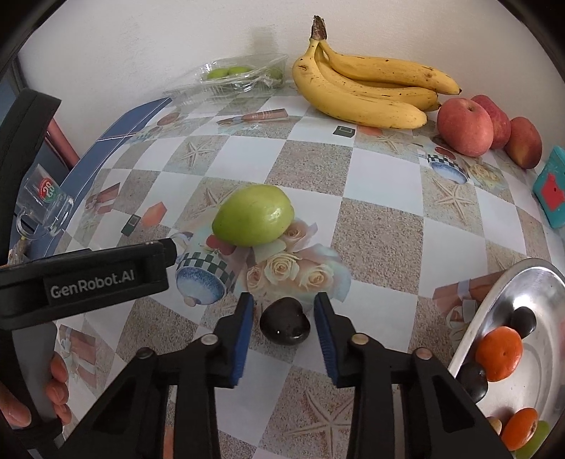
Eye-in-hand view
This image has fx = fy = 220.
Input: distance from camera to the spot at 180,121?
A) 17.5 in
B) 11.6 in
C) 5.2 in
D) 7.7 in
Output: B
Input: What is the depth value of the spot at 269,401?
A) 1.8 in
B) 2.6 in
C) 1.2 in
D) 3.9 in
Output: D
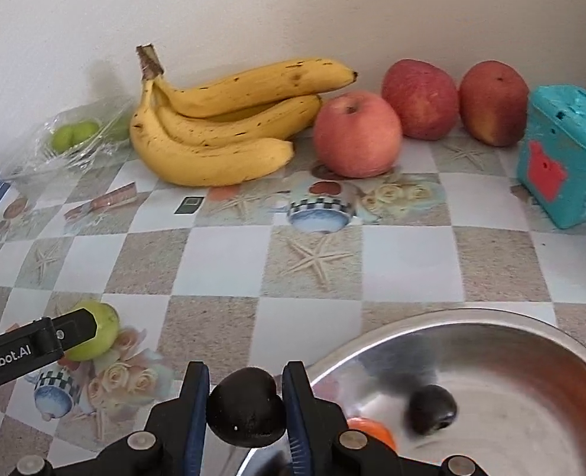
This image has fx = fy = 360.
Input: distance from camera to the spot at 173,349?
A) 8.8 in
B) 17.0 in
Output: A
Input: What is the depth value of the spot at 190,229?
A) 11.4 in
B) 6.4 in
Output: A
